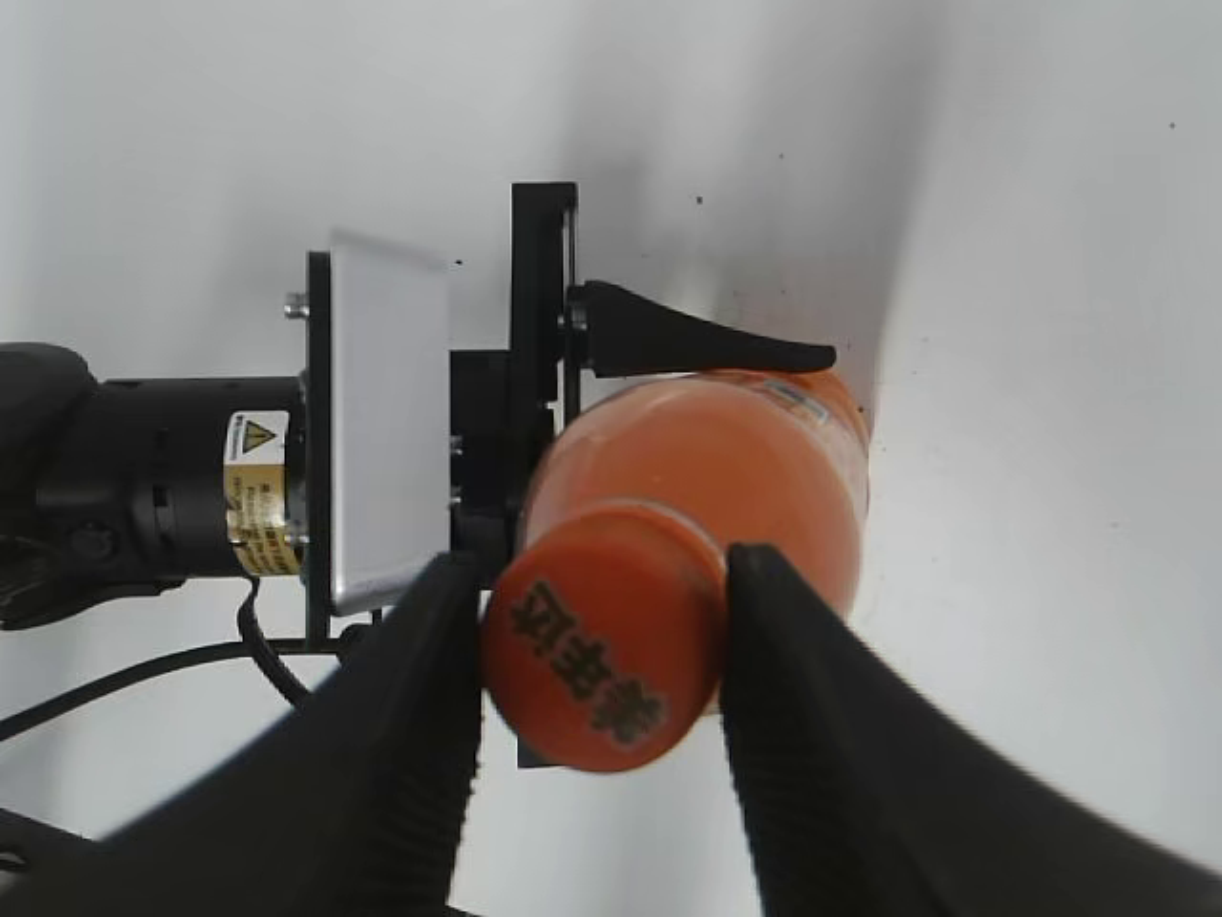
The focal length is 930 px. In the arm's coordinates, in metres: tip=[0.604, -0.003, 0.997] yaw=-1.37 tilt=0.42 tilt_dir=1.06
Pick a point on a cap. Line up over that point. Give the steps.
Cap: pixel (602, 660)
Going straight down, the gripper lands at: (606, 622)
Error right in the image ≈ 0.004 m
Error up in the image ≈ 0.001 m
Image right, in the arm's axes = (cos(yaw), sin(yaw)) = (cos(-1.37), sin(-1.37)) = (0.199, -0.980)
Image up, in the arm's axes = (-sin(yaw), cos(yaw)) = (0.980, 0.199)
Move = error right · image right + error up · image up = 0.004 · (0.199, -0.980) + 0.001 · (0.980, 0.199) = (0.002, -0.004) m
Goal = tip + move = (0.604, -0.003) + (0.002, -0.004) = (0.606, -0.007) m
Length of the move = √(0.002² + (-0.004)²) = 0.004 m
Already lined up (within 0.02 m)? 0.004 < 0.02, so yes
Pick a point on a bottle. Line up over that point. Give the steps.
Bottle: pixel (764, 449)
Going straight down, the gripper lands at: (606, 622)
Error right in the image ≈ 0.015 m
Error up in the image ≈ 0.016 m
Image right, in the arm's axes = (cos(yaw), sin(yaw)) = (cos(-1.37), sin(-1.37)) = (0.199, -0.980)
Image up, in the arm's axes = (-sin(yaw), cos(yaw)) = (0.980, 0.199)
Move = error right · image right + error up · image up = 0.015 · (0.199, -0.980) + 0.016 · (0.980, 0.199) = (0.019, -0.012) m
Goal = tip + move = (0.604, -0.003) + (0.019, -0.012) = (0.623, -0.015) m
Length of the move = √(0.019² + (-0.012)²) = 0.022 m
Already lined up (within 0.02 m)? 0.022 ≥ 0.02, so no
